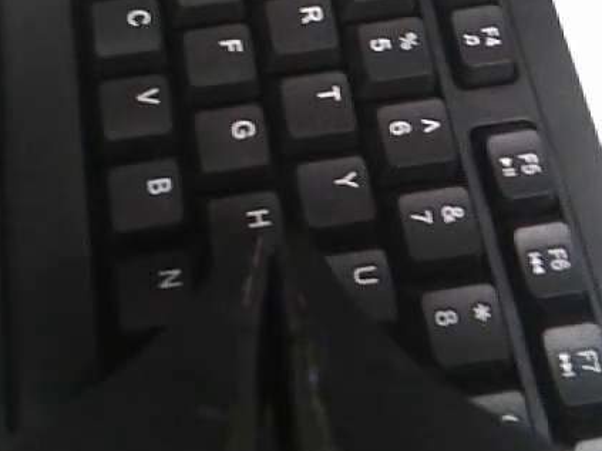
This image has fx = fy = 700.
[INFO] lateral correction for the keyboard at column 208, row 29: Left
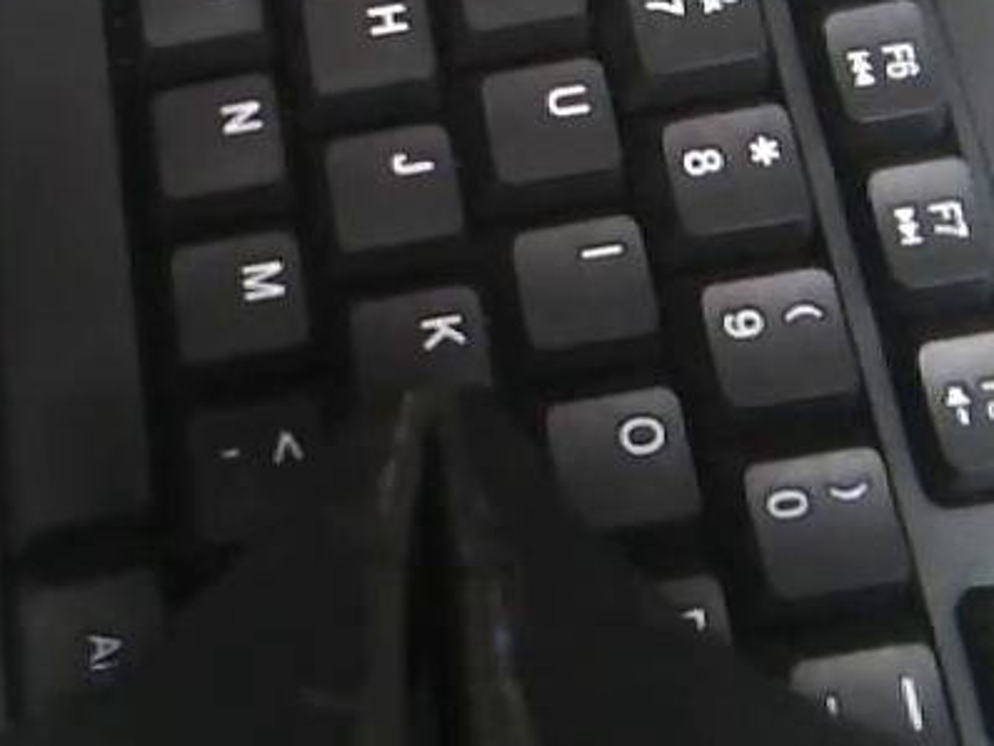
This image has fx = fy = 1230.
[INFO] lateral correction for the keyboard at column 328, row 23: Left
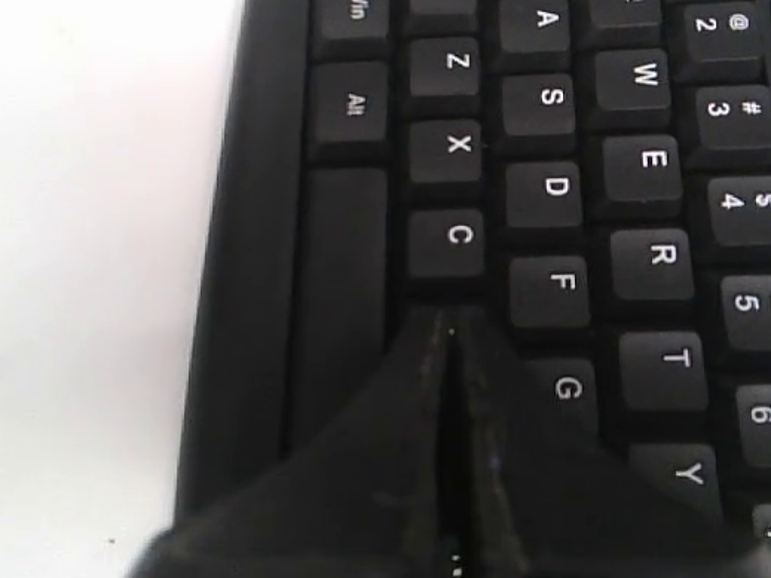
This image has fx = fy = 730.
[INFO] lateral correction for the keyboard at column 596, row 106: Right
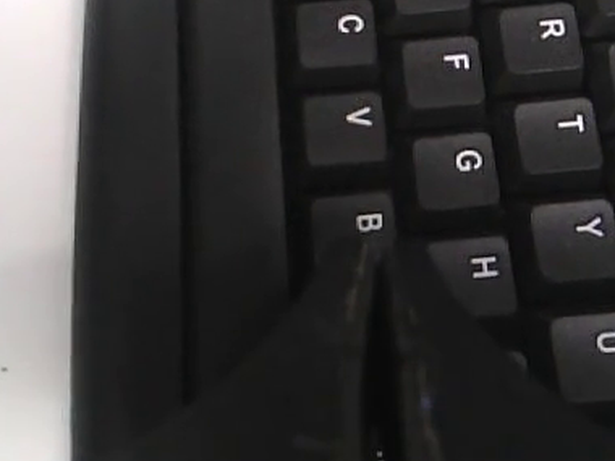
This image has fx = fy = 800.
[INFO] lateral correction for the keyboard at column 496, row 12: Right
